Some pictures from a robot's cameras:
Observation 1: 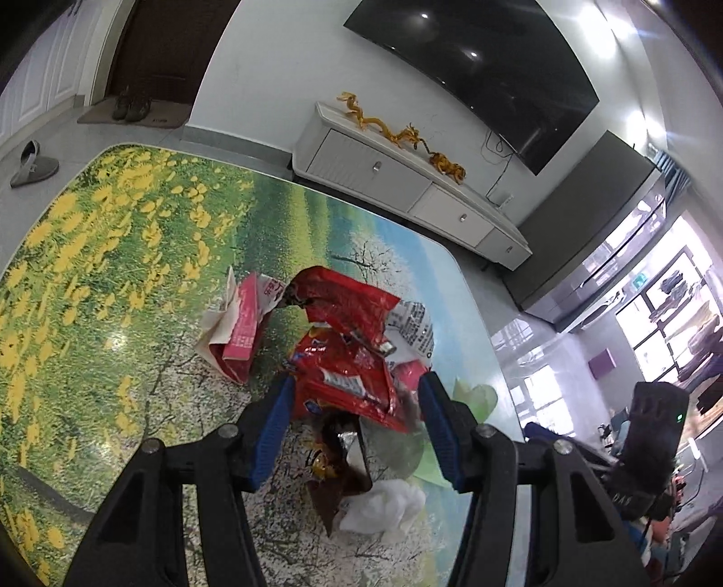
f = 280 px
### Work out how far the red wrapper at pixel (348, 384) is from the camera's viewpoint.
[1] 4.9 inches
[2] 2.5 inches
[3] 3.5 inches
[1] 4.9 inches

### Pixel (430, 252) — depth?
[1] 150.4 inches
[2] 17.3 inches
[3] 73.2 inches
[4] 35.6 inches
[2] 17.3 inches

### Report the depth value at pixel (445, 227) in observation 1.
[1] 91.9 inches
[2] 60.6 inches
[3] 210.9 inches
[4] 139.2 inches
[2] 60.6 inches

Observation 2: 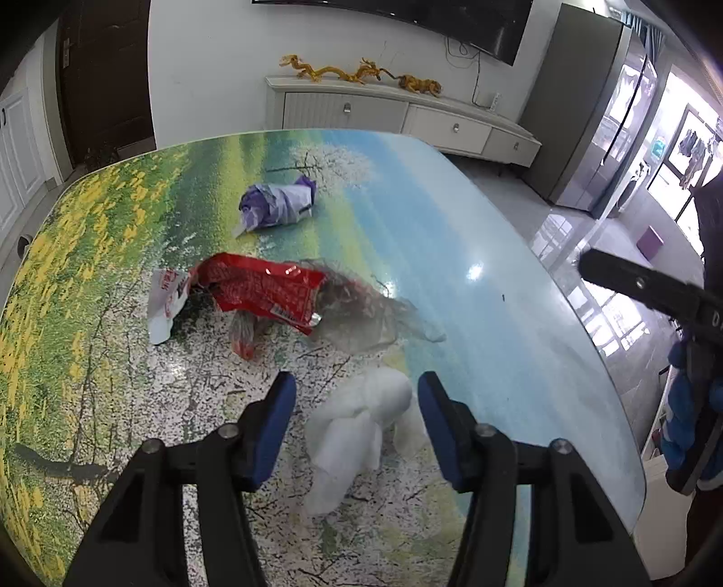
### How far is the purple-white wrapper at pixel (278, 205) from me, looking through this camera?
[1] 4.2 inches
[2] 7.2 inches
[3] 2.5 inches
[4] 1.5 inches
[2] 7.2 inches

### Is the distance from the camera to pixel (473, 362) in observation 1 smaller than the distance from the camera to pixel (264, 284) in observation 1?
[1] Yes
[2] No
[2] No

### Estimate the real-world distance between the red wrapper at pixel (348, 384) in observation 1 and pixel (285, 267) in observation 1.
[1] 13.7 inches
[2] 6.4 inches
[2] 6.4 inches

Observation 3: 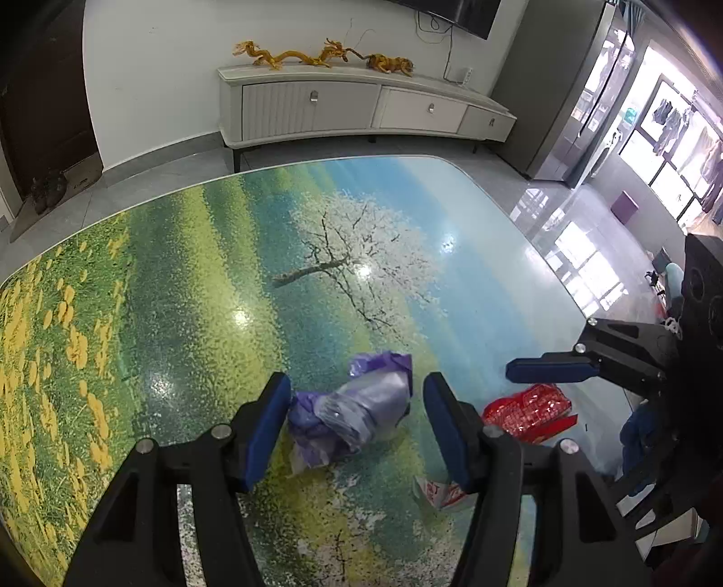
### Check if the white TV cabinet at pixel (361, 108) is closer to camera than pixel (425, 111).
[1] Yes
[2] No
[1] Yes

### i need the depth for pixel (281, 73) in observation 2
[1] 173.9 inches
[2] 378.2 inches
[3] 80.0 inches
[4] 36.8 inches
[4] 36.8 inches

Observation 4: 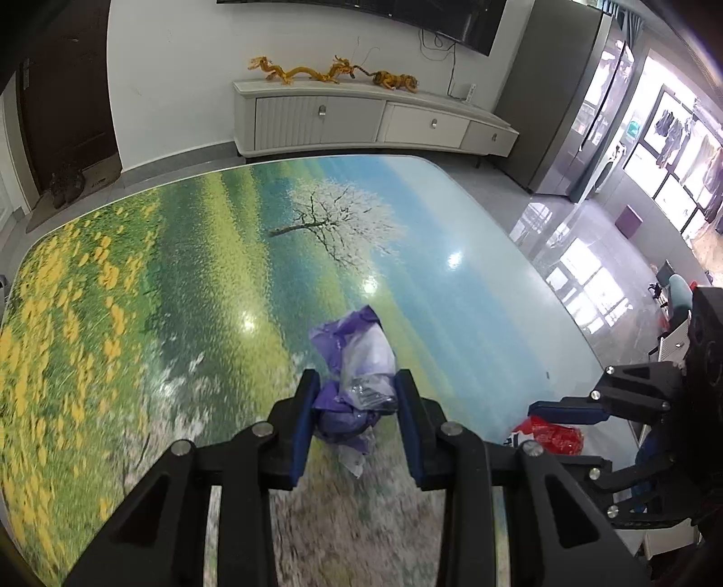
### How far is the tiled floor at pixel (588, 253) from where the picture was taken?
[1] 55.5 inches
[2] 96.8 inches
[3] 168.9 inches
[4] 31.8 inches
[1] 55.5 inches

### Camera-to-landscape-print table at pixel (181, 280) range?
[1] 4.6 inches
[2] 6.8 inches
[2] 6.8 inches

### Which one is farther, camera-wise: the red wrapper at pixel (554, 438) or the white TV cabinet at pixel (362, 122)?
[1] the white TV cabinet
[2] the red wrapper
[1] the white TV cabinet

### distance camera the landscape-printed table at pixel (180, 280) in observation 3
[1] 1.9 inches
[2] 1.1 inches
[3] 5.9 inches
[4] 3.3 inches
[3] 5.9 inches

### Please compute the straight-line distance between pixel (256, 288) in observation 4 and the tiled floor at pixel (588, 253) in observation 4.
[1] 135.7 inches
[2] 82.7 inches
[2] 82.7 inches

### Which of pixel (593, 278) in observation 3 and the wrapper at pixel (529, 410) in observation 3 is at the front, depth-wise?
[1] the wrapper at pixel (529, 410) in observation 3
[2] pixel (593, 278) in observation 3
[1] the wrapper at pixel (529, 410) in observation 3

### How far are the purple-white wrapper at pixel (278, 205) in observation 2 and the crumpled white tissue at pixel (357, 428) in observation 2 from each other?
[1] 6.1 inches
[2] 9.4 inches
[1] 6.1 inches

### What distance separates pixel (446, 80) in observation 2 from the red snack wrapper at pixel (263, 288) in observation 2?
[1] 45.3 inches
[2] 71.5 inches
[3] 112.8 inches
[2] 71.5 inches

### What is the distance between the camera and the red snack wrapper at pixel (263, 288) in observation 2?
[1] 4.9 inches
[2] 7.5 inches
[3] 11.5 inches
[1] 4.9 inches

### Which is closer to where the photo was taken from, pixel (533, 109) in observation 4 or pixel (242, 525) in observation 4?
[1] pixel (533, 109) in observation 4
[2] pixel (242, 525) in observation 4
[2] pixel (242, 525) in observation 4

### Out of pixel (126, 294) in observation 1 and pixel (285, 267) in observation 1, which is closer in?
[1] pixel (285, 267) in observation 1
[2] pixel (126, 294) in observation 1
[2] pixel (126, 294) in observation 1

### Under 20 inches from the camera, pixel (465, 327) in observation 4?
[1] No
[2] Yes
[2] Yes

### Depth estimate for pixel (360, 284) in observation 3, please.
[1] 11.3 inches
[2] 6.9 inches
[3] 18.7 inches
[2] 6.9 inches

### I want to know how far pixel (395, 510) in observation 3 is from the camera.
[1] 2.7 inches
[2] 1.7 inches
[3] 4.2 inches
[3] 4.2 inches

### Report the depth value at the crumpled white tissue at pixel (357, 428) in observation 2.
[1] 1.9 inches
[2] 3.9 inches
[2] 3.9 inches

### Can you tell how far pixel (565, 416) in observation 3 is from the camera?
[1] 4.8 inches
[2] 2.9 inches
[1] 4.8 inches

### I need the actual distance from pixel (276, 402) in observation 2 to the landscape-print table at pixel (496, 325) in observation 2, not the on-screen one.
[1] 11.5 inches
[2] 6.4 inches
[2] 6.4 inches

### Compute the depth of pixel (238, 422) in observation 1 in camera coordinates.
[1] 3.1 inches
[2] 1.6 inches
[1] 3.1 inches

